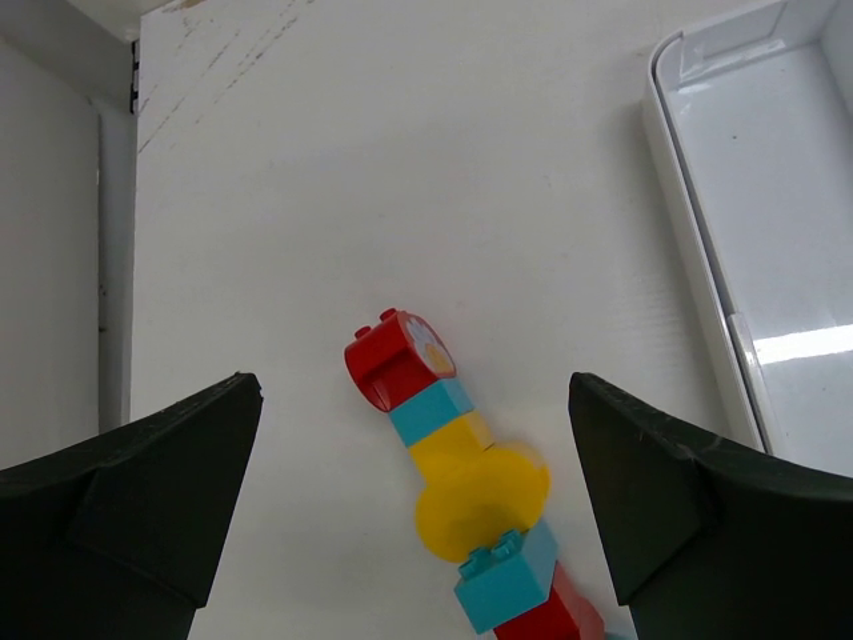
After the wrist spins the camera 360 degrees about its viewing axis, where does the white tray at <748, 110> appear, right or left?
Right
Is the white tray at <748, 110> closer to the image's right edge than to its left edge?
Yes
